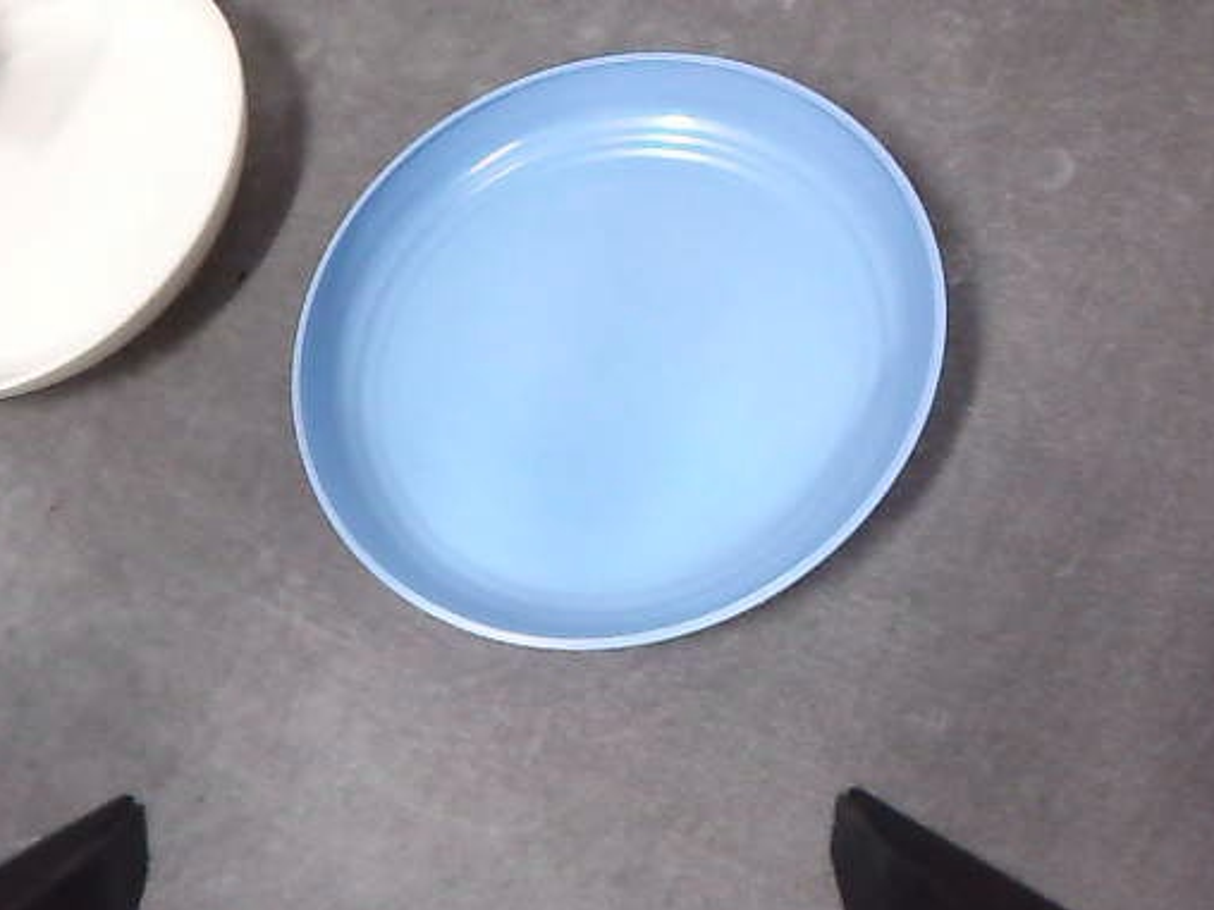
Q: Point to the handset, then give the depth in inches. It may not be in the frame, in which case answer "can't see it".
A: can't see it
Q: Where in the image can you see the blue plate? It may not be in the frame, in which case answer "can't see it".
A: (622,347)
